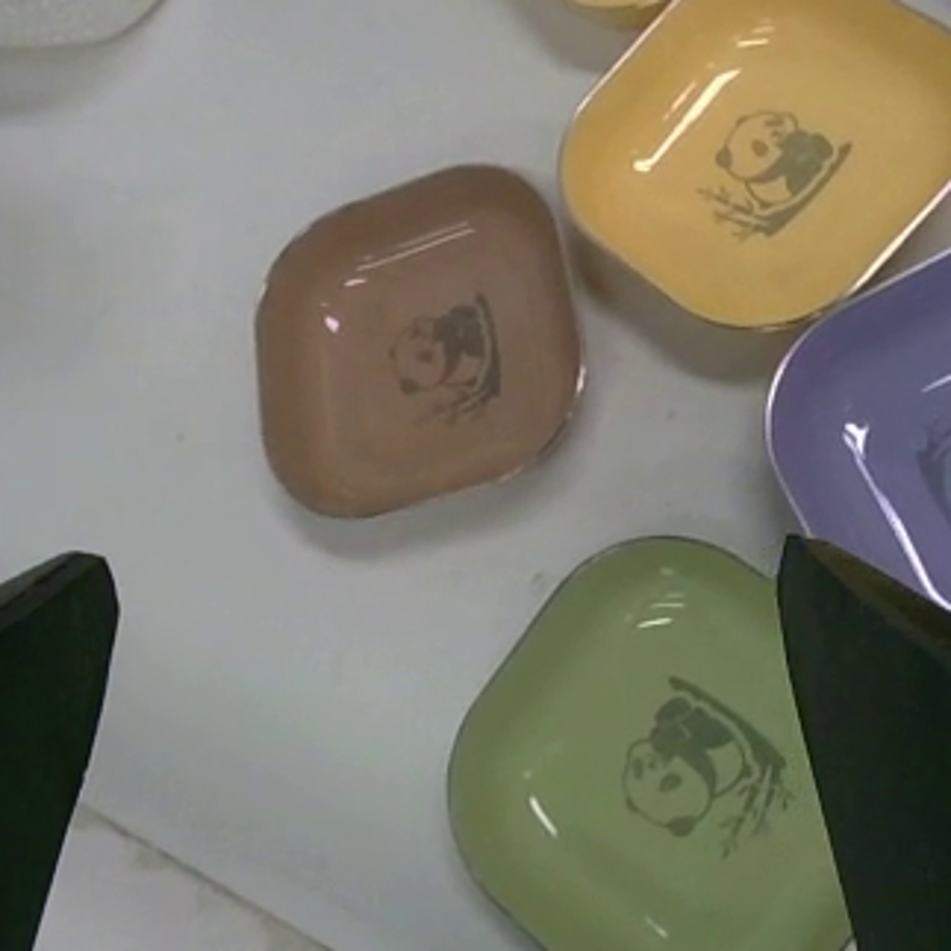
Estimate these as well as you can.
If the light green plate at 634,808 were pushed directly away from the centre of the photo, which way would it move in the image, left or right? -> right
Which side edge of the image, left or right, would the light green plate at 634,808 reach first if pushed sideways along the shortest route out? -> right
